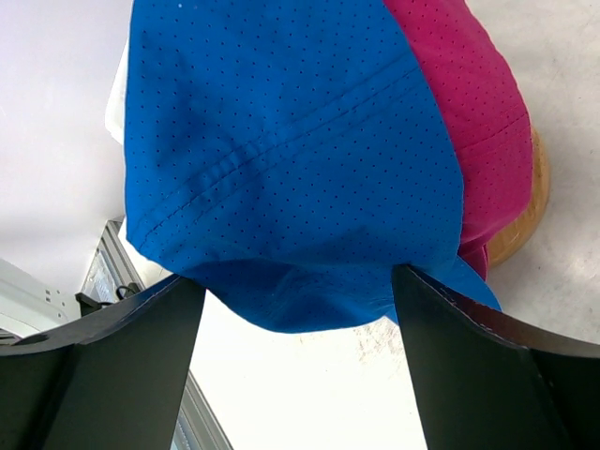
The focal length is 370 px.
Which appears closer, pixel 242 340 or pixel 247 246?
pixel 247 246

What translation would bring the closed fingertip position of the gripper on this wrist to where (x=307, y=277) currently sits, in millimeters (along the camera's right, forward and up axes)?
(4, 0, -2)

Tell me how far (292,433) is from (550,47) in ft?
1.372

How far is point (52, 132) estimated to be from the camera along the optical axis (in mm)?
651

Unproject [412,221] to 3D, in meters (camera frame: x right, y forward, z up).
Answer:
(0.040, 0.130, 0.003)

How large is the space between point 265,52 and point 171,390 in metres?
0.107

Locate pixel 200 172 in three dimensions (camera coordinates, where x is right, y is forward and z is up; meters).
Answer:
(-0.033, 0.119, 0.019)

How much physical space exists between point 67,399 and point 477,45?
149 mm

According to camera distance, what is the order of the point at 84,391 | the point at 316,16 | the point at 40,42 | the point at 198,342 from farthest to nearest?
the point at 40,42 > the point at 198,342 > the point at 316,16 > the point at 84,391

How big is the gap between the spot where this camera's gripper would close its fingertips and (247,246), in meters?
0.031

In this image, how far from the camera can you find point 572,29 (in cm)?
26.8

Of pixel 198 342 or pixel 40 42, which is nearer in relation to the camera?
pixel 198 342

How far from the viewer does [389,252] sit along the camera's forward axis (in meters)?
0.136

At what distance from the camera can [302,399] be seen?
1.247 ft

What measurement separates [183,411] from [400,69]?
53.8cm

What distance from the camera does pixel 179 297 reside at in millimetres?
119

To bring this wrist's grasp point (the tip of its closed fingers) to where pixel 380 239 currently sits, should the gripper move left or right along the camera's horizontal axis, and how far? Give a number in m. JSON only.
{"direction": "right", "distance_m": 0.030}

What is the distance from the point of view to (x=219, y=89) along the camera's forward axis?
11.4cm

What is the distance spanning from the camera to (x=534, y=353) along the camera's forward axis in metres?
0.060

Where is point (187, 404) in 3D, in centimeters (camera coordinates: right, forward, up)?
(-15.8, 50.6, -24.3)

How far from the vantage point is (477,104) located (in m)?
0.127

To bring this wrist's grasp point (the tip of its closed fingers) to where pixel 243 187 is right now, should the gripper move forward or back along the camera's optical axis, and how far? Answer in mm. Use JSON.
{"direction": "back", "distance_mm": 29}

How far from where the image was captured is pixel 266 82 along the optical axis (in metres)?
0.113

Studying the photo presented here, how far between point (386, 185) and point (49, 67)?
27.63 inches

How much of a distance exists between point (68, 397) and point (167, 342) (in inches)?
1.78

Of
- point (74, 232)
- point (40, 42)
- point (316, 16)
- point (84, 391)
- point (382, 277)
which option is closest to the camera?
point (84, 391)

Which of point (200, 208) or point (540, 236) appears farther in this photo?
point (540, 236)
